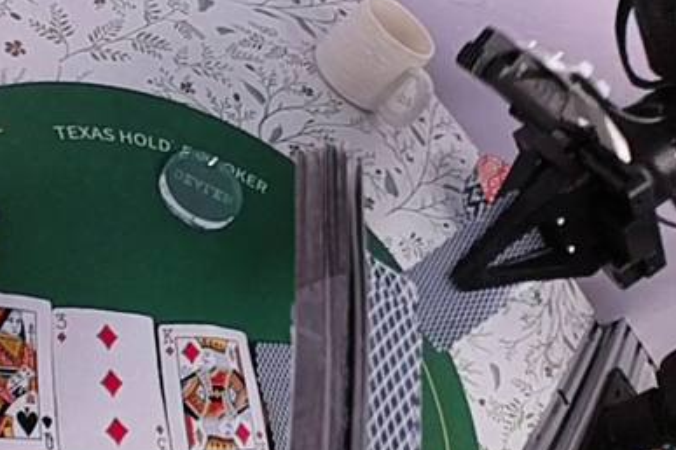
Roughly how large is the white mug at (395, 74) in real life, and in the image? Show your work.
Physical size ≈ 11.7 cm
Edge pixels: (342, 21), (426, 105)
Size in pixels = √((426 − 342)² + (105 − 21)²) = 119 px
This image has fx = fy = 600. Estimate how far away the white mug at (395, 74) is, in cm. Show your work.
Depth = focal length × physical size / size in pixels = 600 × 11.7 / 119 = 59.0 cm
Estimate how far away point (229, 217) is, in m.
0.402
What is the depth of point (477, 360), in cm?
48.7
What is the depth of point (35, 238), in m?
0.313
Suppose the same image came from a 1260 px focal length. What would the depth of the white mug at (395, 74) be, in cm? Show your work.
Depth = focal length × physical size / size in pixels = 1260 × 11.7 / 119 = 123.9 cm
